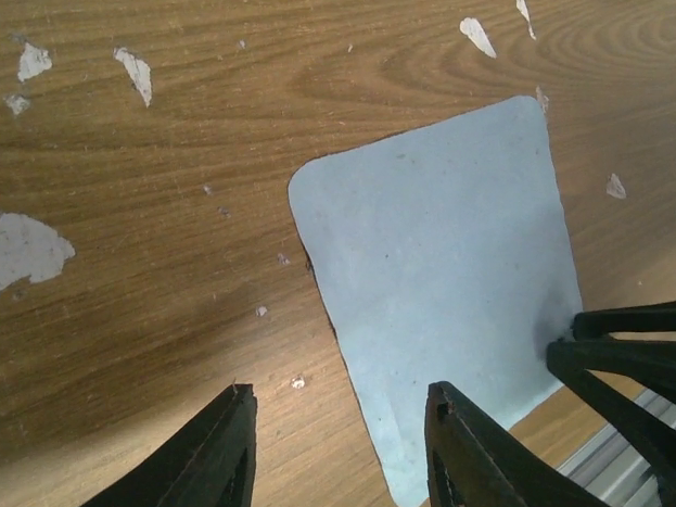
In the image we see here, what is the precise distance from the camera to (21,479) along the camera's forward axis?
0.348ft

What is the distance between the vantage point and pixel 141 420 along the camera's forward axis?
0.392ft

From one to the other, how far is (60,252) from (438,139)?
0.442 feet

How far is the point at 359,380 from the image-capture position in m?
0.15

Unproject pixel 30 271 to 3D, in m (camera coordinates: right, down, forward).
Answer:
(-0.078, 0.005, 0.107)

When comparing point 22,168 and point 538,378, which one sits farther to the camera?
point 538,378

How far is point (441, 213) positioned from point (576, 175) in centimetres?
9.3

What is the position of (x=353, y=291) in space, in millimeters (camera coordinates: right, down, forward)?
(5, 13, 151)

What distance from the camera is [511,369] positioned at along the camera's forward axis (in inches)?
7.60

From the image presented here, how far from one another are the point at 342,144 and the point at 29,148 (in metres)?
0.09

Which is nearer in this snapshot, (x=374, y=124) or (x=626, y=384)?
(x=374, y=124)

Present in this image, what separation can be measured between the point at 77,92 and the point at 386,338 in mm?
123

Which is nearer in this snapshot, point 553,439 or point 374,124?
point 374,124

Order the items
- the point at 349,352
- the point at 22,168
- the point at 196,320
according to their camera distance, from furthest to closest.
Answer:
the point at 349,352 > the point at 196,320 > the point at 22,168

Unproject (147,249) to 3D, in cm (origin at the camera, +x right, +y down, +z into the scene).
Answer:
(-5.4, -0.1, 12.0)

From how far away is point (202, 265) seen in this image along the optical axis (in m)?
0.13

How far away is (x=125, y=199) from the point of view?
0.383ft

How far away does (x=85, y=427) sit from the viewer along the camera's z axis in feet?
0.37

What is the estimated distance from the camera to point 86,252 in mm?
112

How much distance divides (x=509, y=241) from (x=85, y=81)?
6.63 inches

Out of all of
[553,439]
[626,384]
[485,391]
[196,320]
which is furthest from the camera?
[626,384]

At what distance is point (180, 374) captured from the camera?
0.12 m

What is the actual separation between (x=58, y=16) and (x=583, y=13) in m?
0.23
